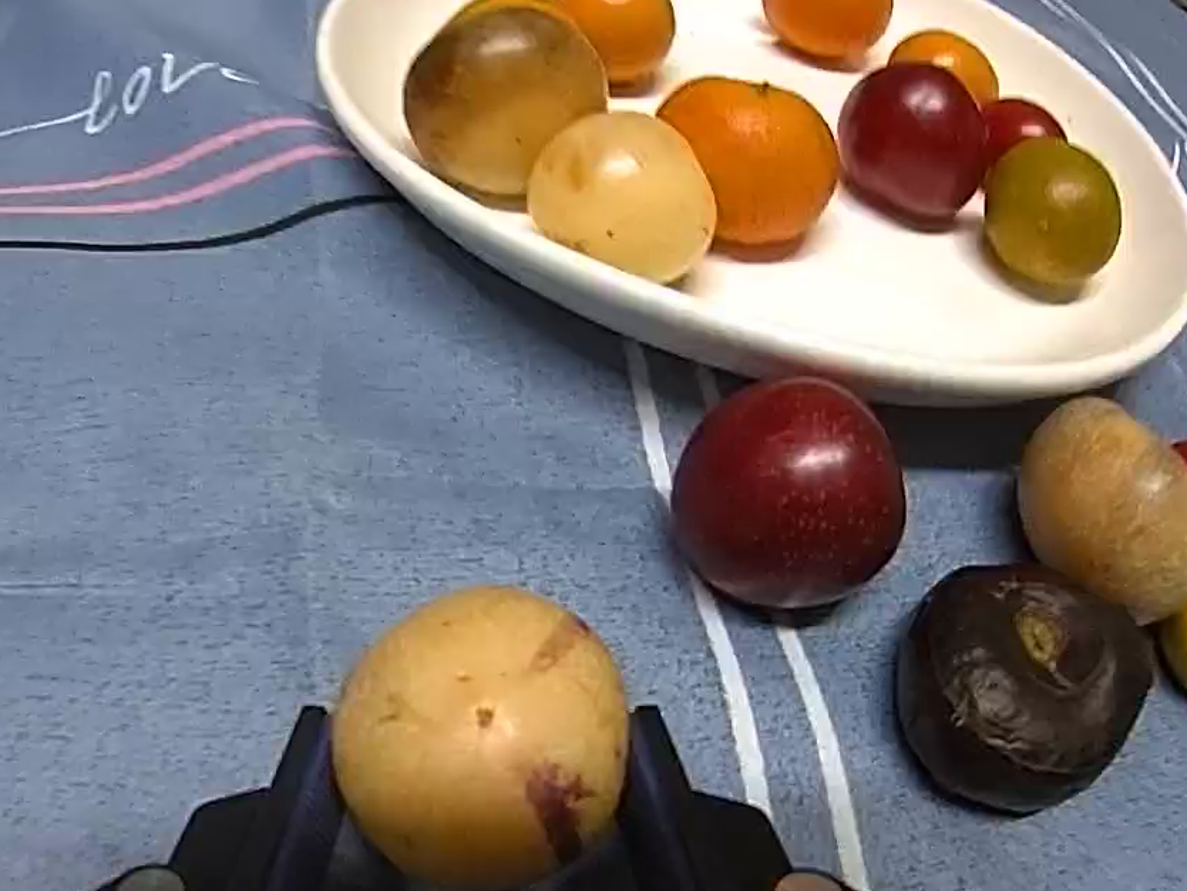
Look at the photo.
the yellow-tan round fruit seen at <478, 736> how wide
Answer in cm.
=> Approx. 3.7 centimetres.
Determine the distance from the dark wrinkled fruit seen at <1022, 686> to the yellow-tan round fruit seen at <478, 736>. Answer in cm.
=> Approx. 8.4 centimetres.
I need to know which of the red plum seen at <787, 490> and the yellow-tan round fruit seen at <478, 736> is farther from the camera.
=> The red plum.
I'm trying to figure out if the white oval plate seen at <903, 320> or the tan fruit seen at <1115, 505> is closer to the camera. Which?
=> The tan fruit.
